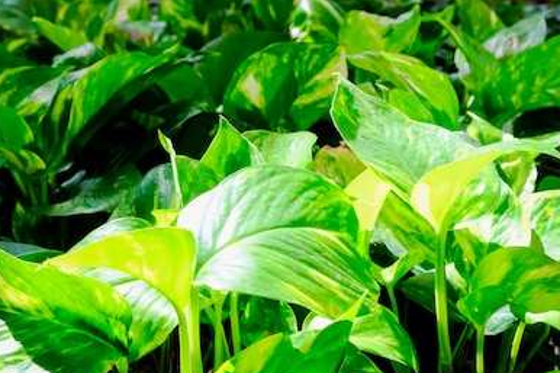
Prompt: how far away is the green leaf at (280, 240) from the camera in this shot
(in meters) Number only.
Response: 0.943

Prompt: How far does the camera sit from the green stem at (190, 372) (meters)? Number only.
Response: 0.989

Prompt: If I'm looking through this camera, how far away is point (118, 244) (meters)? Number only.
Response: 0.906

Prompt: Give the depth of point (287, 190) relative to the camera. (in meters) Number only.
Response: 0.978

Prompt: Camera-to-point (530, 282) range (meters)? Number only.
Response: 0.999

